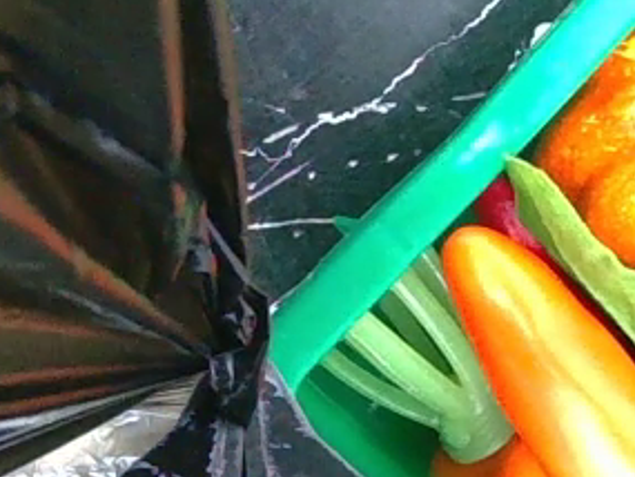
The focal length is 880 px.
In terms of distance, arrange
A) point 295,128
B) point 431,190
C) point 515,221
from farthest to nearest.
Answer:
point 295,128 → point 515,221 → point 431,190

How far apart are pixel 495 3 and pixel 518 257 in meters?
0.092

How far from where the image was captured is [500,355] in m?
0.176

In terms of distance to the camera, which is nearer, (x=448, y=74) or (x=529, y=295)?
(x=529, y=295)

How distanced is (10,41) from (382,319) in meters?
0.110

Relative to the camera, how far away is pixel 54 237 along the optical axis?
7.86 inches

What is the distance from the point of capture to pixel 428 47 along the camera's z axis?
0.765 feet

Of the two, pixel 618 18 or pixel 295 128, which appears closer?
pixel 618 18

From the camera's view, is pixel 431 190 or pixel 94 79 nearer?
pixel 431 190

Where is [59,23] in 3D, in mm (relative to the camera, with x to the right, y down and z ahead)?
(-61, -50, 203)

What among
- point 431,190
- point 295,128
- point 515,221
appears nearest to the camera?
point 431,190

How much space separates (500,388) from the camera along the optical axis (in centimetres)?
18.0

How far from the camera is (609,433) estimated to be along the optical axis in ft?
0.570

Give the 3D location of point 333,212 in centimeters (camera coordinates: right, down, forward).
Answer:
(0.4, -0.7, 23.2)

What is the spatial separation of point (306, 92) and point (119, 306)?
2.96 inches

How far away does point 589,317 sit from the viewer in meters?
0.177

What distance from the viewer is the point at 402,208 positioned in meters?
0.171

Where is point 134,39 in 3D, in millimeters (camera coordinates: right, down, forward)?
(-42, -46, 200)

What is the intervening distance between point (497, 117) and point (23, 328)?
0.381ft

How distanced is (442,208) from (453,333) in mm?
37

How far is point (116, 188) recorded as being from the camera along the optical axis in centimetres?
20.0

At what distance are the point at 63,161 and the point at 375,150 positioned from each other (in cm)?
8.1

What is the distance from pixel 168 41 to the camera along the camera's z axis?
0.650 feet
